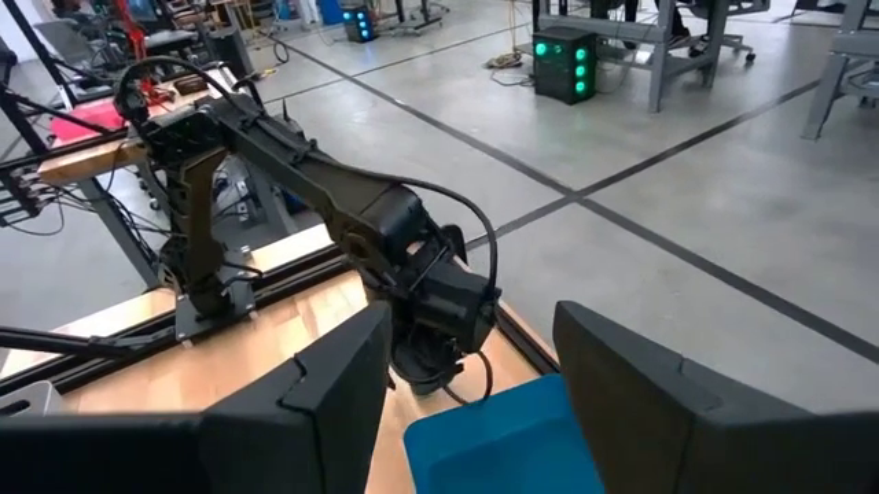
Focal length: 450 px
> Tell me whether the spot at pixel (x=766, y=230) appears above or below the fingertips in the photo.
Above.
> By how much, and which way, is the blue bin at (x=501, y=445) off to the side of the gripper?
Right 6.0 centimeters.
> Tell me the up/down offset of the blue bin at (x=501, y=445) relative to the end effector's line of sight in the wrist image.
Down 32.8 centimeters.
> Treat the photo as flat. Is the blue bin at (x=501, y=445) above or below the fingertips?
Below.
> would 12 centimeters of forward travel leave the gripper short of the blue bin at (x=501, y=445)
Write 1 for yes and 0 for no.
1
